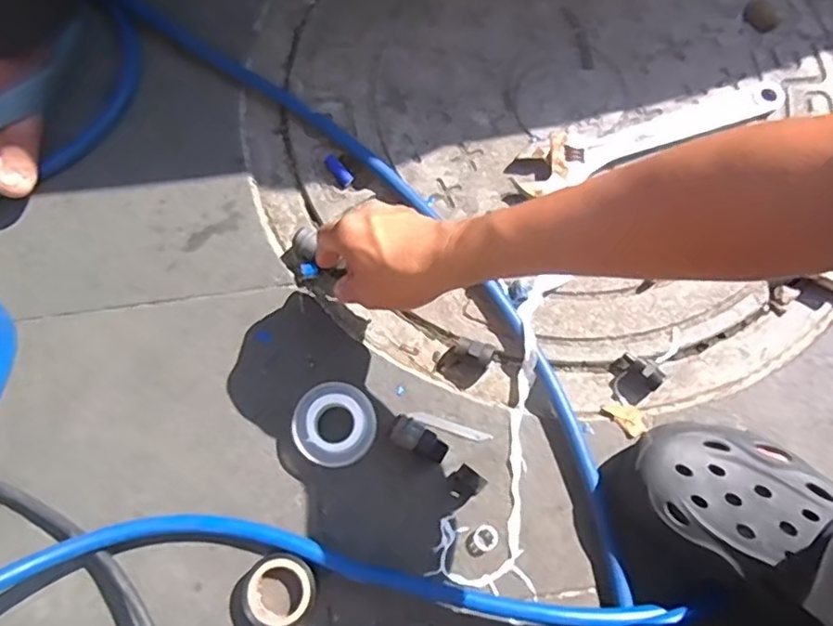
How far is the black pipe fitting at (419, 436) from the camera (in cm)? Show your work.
Edge pixels: (392, 426), (448, 452)
Real size: about 5.3 cm
Size in the image = sqrt((448 - 392)^2 + (452 - 426)^2) = 62 px
Focal length: about 620 px
Depth = focal length * real size / size in the image = 620 * 5.3 / 62 = 53.0 cm
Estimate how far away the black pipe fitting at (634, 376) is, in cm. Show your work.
Edge pixels: (613, 396), (656, 362)
Real size: about 4.9 cm
Size in the image = sqrt((656 - 613)^2 + (396 - 362)^2) = 55 px
Depth = focal length * real size / size in the image = 620 * 4.9 / 55 = 55.2 cm
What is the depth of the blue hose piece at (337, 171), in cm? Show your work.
Edge pixels: (326, 155), (350, 185)
Real size: about 3.9 cm
Size in the image = sqrt((350 - 326)^2 + (185 - 155)^2) = 38 px
Depth = focal length * real size / size in the image = 620 * 3.9 / 38 = 63.6 cm
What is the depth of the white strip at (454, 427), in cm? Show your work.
Edge pixels: (407, 413), (488, 440)
Real size: about 7.6 cm
Size in the image = sqrt((488 - 407)^2 + (440 - 413)^2) = 85 px
Depth = focal length * real size / size in the image = 620 * 7.6 / 85 = 55.4 cm
